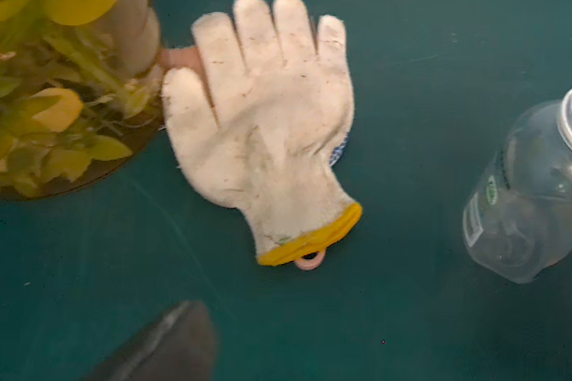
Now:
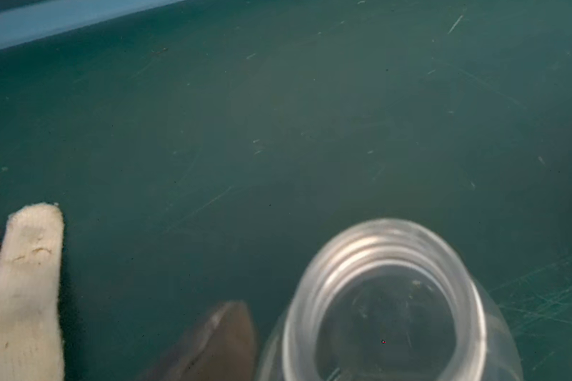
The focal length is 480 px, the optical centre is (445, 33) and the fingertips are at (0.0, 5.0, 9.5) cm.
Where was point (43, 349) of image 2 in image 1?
[345, 91]
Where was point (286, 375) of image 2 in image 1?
[562, 116]
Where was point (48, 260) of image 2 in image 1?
[340, 49]
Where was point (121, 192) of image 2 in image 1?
[374, 29]
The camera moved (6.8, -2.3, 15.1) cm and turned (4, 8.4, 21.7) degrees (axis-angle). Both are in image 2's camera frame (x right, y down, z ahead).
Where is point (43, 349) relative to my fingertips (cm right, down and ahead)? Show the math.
Match in image 1: (345, 91)
Lens distortion: small
Corrected for the turn = (345, 91) rotated by (-4, -8.4, -21.7) degrees = (306, 176)
Parallax in x = 306 - 43 = 263 px
Pixels from centre = 306 - 445 = -139 px
Depth = (focal length * move right - pixels from centre * move ahead) / parallax = (480 * 6.8 - (-139) * 15.1) / 263 = (3264 - (-2098.9)) / 263 = 5362.9 / 263 = 20.4 cm
Right of the camera: about -17.2 cm
Down from the camera: about 12.5 cm
Offset = (right, down, depth) - fingertips = (-17.2, 12.5, 20.4) - (0.0, 5.0, 9.5) = (-17.2, 7.5, 10.9) cm
Between the fingers? no
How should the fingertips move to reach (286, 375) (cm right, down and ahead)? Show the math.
Match in image 1: (562, 116)
Lens distortion: small
Corrected for the turn = (562, 116) rotated by (-4, -8.4, -21.7) degrees = (520, 112)
Parallax in y = 112 - 375 = -263 px
Pixels from centre = 112 - 33 = 79 px
Depth = (focal length * move down - pixels from centre * move ahead) / parallax = (480 * (-2.3) - 79 * 15.1) / (-263) = (-1104 - 1192.9) / (-263) = -2296.9 / (-263) = 8.7 cm
Right of the camera: about -2.9 cm
Down from the camera: about 5.8 cm
Offset = (right, down, depth) - fingertips = (-2.9, 5.8, 8.7) - (0.0, 5.0, 9.5) = (-2.9, 0.8, -0.8) cm
Between the fingers? maybe
